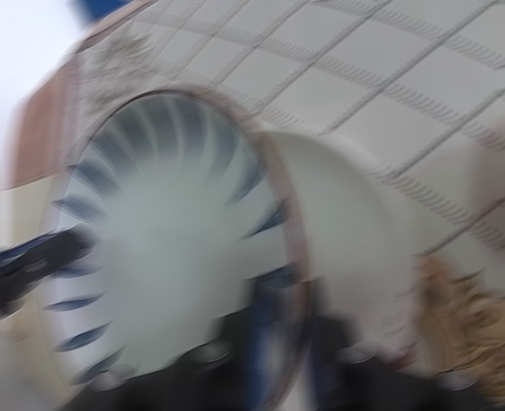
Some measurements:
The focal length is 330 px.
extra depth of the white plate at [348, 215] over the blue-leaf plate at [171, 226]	3 centimeters
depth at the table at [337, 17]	23 centimeters
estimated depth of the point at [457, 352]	18 centimeters
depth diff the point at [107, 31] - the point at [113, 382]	36 centimeters
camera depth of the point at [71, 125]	47 centimeters
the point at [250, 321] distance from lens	9 centimeters
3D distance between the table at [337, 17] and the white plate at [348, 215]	17 centimeters
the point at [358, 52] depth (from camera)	22 centimeters
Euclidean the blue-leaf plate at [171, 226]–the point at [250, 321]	8 centimeters
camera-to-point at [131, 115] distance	15 centimeters
